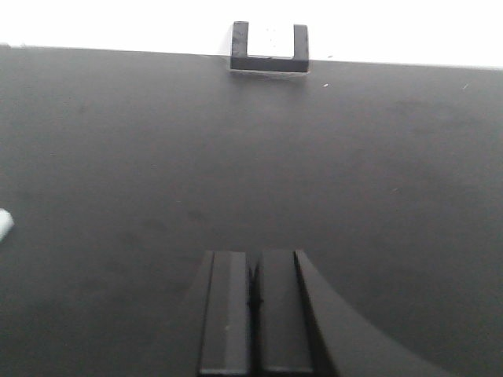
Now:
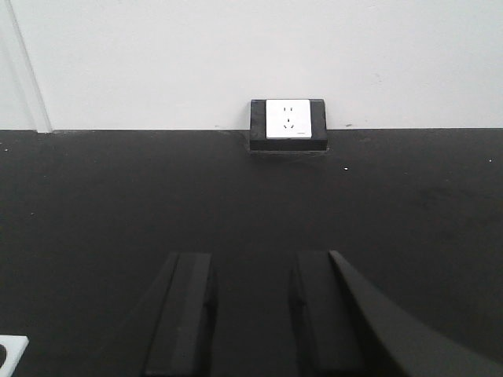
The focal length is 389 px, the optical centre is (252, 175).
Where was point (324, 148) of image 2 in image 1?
[306, 70]
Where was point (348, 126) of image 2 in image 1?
[329, 57]
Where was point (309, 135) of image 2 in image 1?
[290, 55]
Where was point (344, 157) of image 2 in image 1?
[324, 78]
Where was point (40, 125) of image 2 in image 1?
[12, 37]
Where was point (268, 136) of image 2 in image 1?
[249, 54]
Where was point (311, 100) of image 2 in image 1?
[294, 24]
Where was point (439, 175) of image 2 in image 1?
[416, 93]
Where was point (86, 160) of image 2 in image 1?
[59, 66]
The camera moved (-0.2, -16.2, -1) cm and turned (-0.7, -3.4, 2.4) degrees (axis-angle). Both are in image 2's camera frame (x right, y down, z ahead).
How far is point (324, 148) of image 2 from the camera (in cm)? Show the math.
Same point in image 1: (306, 70)
Lens distortion: small
With the camera's turn undone = (306, 70) rotated by (0.7, 3.4, -2.4) degrees = (325, 61)
Disparity in y = 61 - 148 = -87 px
Pixels from centre = 61 - 175 = -114 px
Depth = (focal length · move down - pixels from centre · move ahead) / disparity = (389 · (-16.2) - (-114) · (-1)) / (-87) = (-6301.8 - 114) / (-87) = -6415.8 / (-87) = 73.7 cm
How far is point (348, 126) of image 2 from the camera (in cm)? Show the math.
Same point in image 1: (329, 57)
Lens distortion: small
With the camera's turn undone = (329, 57) rotated by (0.7, 3.4, -2.4) degrees = (348, 47)
Disparity in y = 47 - 126 = -79 px
Pixels from centre = 47 - 175 = -128 px
Depth = (focal length · move down - pixels from centre · move ahead) / disparity = (389 · (-16.2) - (-128) · (-1)) / (-79) = (-6301.8 - 128) / (-79) = -6429.8 / (-79) = 81.4 cm
